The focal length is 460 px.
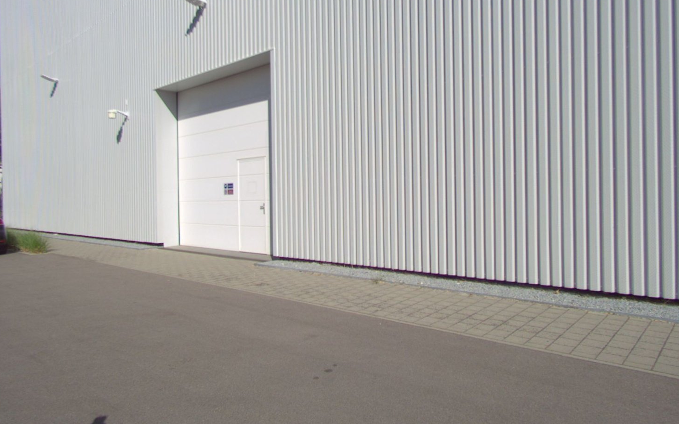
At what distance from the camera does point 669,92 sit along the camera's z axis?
5.12m

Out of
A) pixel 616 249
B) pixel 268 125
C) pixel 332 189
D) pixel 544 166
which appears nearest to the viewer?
pixel 616 249

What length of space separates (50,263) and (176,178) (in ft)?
12.8

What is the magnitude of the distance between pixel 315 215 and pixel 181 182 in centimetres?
610

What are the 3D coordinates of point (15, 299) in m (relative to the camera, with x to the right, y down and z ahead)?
(-4.90, 1.28, 7.02)

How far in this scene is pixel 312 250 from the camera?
890 cm

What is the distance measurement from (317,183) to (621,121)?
5.02 m

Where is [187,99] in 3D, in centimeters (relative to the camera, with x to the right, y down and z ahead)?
(-429, -310, 1298)

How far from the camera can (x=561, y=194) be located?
5.93m

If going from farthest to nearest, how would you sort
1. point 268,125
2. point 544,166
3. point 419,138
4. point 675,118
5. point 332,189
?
point 268,125
point 332,189
point 419,138
point 544,166
point 675,118

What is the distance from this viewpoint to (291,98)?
361 inches

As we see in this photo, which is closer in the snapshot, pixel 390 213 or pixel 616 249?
pixel 616 249

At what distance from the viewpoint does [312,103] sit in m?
8.81

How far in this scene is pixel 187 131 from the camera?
1304cm

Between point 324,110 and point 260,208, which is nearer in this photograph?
point 324,110

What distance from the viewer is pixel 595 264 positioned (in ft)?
18.9

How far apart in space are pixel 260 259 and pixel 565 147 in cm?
685

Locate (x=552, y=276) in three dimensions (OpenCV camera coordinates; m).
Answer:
(2.74, 0.80, 6.03)

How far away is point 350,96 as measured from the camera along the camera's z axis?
321 inches

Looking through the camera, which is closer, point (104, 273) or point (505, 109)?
point (505, 109)

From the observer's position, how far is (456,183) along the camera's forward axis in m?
6.92

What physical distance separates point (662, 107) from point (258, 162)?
7967 mm

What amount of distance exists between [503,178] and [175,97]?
10.3m
